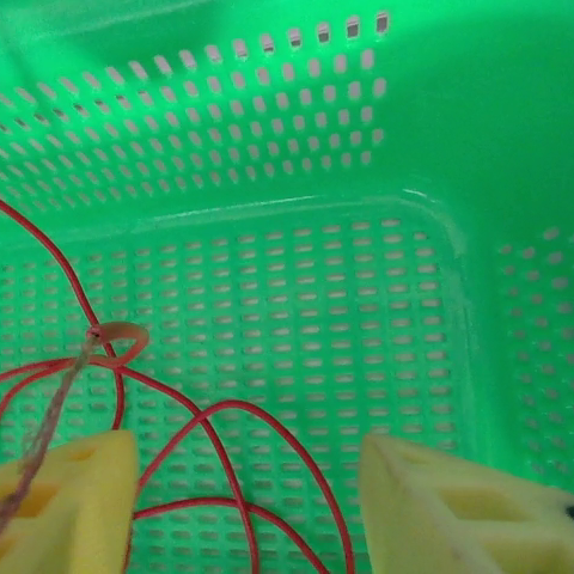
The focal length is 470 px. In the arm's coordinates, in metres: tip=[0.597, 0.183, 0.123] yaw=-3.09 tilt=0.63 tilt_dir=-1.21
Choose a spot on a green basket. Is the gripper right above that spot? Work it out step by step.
Green basket: pixel (353, 206)
Where the gripper would land: (301, 402)
Error right in the image ~ 0.022 m
Error up in the image ~ 0.076 m
Image right, in the arm's axes = (cos(yaw), sin(yaw)) = (cos(-3.09), sin(-3.09)) = (-0.999, -0.052)
Image up, in the arm's axes = (-sin(yaw), cos(yaw)) = (0.052, -0.999)
Move = error right * image right + error up * image up = 0.022 * (-0.999, -0.052) + 0.076 * (0.052, -0.999) = (-0.018, -0.077) m
New position = tip + move = (0.597, 0.183) + (-0.018, -0.077) = (0.579, 0.106) m
Distance to move = sqrt((-0.018)**2 + (-0.077)**2) = 0.079 m
Lined up (within 0.02 m)? 0.079 >= 0.02, so no
